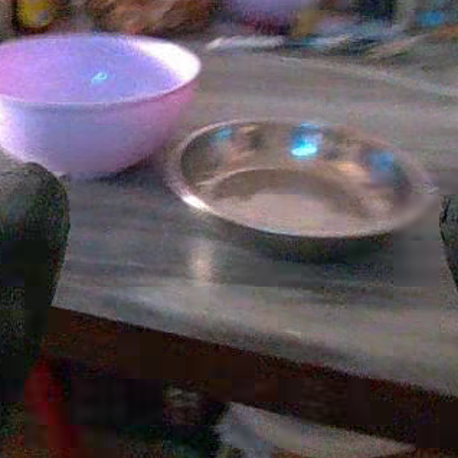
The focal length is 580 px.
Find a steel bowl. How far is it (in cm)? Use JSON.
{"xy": [313, 192], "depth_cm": 32.9}
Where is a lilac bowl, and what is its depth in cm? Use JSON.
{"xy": [114, 84], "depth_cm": 40.8}
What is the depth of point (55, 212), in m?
0.09
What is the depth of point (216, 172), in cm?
34.5
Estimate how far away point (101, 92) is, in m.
0.41
